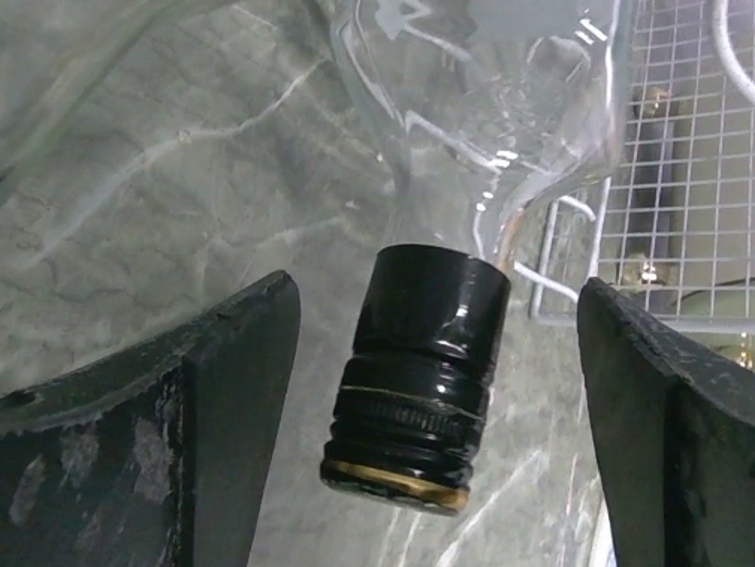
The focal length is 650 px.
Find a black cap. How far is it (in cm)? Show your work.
Pixel: (410, 410)
Edges: (389, 500), (449, 249)
Apparent size = √((449 − 389)² + (500 − 249)²) = 258 px
Actual size ≈ 4.6 cm
Distance = focal length × actual size ÷ apparent size = 650 × 4.6 ÷ 258 = 11.6 cm
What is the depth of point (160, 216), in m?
0.133
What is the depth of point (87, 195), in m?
0.120
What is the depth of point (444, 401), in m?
0.117
